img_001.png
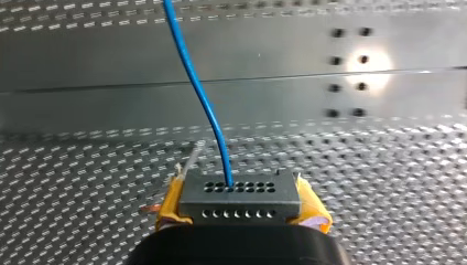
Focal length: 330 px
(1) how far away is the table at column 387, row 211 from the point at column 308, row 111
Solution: approx. 16.7cm
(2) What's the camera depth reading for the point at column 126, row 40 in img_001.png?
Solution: approx. 37.7cm
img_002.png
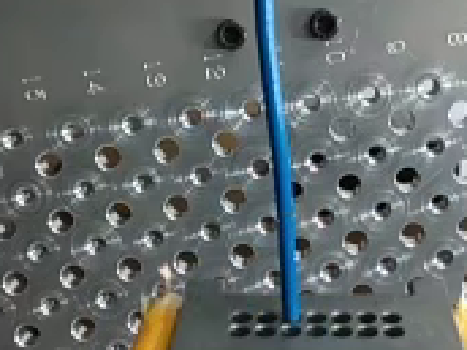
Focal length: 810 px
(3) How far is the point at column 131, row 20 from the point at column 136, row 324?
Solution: approx. 10.7cm
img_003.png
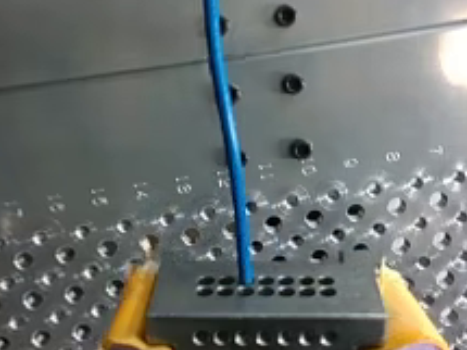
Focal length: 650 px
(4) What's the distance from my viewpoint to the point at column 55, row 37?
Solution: approx. 29.7cm
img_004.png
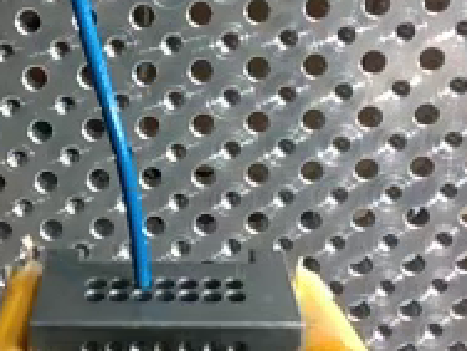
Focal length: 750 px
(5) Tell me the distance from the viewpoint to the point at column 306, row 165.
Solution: approx. 28.9cm
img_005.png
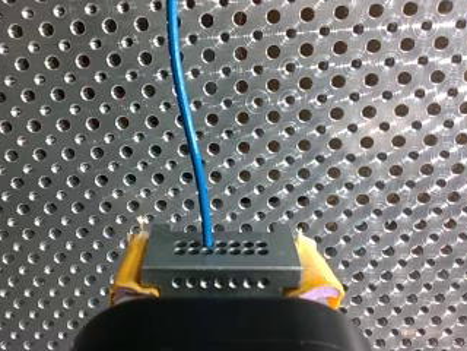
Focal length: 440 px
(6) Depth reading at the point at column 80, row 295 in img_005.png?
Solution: approx. 33.6cm
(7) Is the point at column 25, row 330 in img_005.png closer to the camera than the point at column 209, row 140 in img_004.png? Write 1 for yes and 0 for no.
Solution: 0
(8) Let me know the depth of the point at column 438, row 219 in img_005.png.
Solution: approx. 31.0cm
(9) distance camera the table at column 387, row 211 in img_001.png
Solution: approx. 42.6cm
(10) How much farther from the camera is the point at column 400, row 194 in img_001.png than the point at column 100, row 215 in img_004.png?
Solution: 13.5cm
